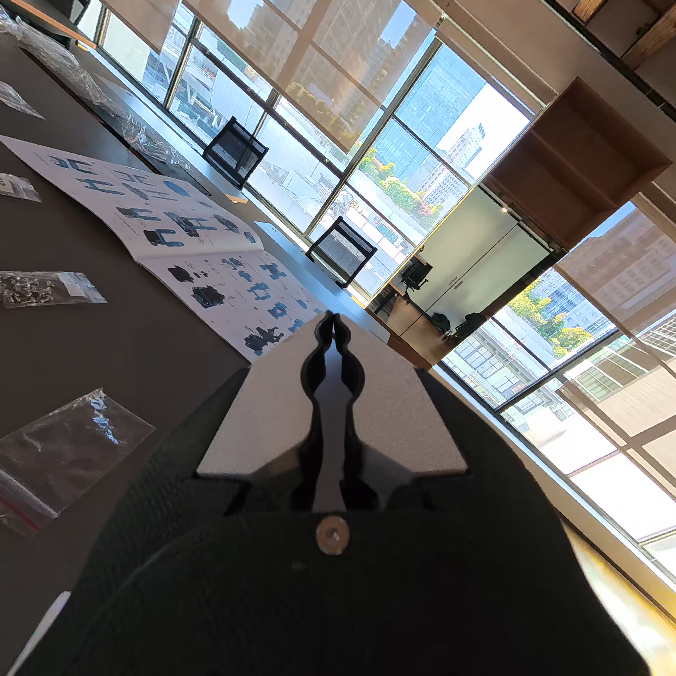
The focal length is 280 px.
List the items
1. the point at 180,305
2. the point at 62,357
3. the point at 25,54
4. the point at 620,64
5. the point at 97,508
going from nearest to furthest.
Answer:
the point at 97,508 < the point at 62,357 < the point at 180,305 < the point at 25,54 < the point at 620,64

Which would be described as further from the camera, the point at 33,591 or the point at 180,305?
the point at 180,305

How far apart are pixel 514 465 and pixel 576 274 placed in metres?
3.744

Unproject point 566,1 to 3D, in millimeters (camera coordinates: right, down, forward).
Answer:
(1768, -2603, 2197)

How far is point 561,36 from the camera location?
2.253m

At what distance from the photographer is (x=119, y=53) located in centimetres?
361.8

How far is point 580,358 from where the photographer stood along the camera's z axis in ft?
10.490

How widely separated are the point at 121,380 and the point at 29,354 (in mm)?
52

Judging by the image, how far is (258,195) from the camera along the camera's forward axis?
366.3 cm

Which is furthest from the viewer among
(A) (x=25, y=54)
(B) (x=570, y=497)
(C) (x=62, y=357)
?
(B) (x=570, y=497)

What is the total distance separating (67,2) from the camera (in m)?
2.144

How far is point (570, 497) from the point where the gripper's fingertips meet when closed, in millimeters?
4668

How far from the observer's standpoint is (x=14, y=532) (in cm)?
13.1

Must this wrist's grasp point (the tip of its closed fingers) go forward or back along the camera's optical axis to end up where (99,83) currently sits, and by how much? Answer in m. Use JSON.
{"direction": "forward", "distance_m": 0.484}

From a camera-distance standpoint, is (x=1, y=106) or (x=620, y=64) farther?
(x=620, y=64)

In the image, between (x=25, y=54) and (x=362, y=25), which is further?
(x=362, y=25)

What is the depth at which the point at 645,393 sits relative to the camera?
122.53 inches

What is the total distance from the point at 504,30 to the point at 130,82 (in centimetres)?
427.9

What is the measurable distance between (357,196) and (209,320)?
11.429ft

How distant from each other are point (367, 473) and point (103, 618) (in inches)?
2.06

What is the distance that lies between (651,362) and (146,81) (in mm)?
6811

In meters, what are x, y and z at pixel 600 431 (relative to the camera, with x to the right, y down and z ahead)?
(3.118, 1.105, 3.365)

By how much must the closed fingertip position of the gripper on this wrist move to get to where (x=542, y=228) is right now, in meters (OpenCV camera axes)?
(1.765, -0.931, 2.289)

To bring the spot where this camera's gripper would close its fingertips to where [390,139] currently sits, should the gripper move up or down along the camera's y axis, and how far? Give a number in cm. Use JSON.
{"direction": "up", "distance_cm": 214.7}

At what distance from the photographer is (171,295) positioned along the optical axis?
1.014 ft

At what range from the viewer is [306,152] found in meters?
3.372

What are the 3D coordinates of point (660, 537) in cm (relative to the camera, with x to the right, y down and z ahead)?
(398.5, 245.9, 350.3)
